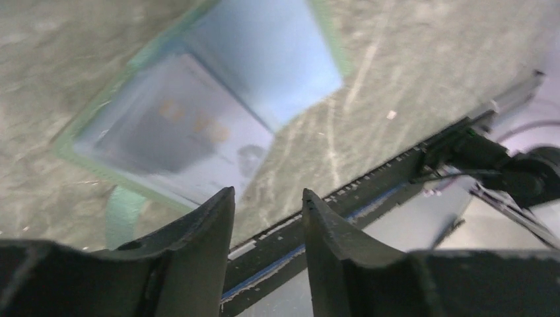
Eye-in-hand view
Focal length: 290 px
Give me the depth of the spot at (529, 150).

Roughly 0.391 m.

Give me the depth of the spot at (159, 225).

Roughly 0.205 m.

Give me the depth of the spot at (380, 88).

Roughly 0.271 m.

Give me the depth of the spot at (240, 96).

Roughly 0.170 m.

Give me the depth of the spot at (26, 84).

Roughly 0.121 m.

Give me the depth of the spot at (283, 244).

Roughly 0.322 m.

